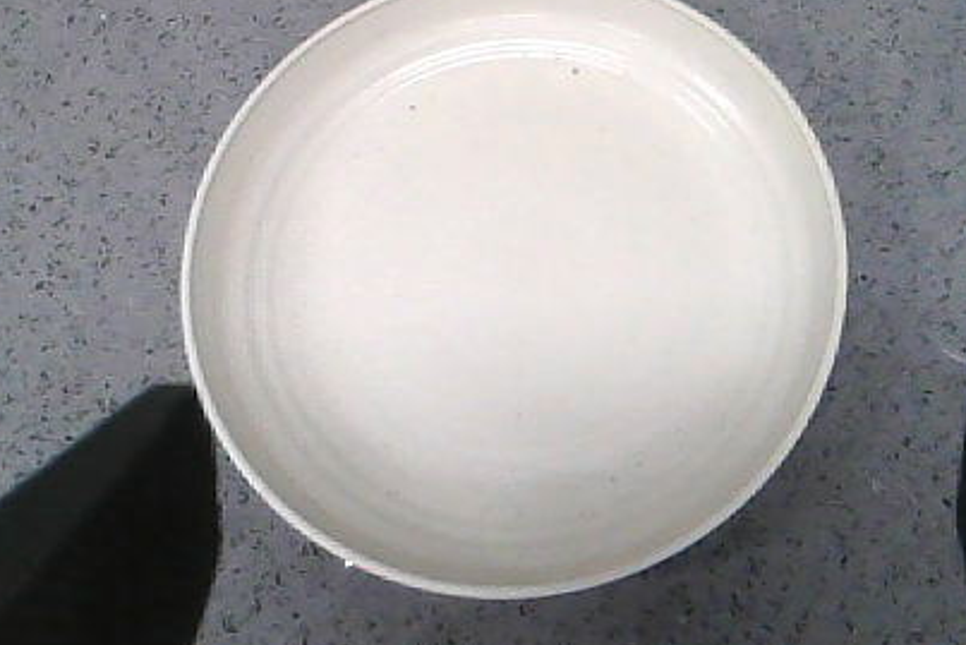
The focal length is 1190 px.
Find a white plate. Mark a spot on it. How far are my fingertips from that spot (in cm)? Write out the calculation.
Where the fingertips would meet: at (583, 453), depth ≈ 12.0 cm
White plate: at (514, 274), depth ≈ 36.8 cm
Forward = object depth - fingertip depth = 36.8 - 12.0 = 24.8 cm
Right of the fingertips ≈ -2.1 cm
Down from the fingertips ≈ 0.7 cm
Straight-line distance = √(forward² + right² + down²) = √(24.8² + (-2.1)² + 0.7²) = 24.9 cm
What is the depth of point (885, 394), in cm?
35.9
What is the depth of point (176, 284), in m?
0.377
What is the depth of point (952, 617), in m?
0.332
